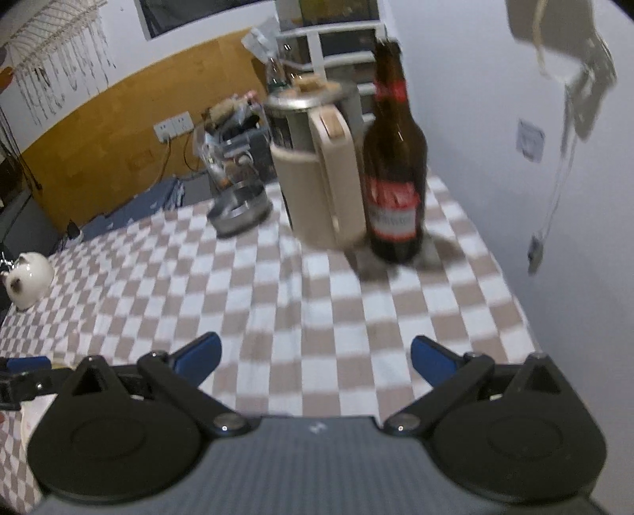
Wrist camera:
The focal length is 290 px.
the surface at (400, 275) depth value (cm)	36.2
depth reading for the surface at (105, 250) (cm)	54.4
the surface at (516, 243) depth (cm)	46.9
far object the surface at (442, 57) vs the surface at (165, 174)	surface at (165, 174)
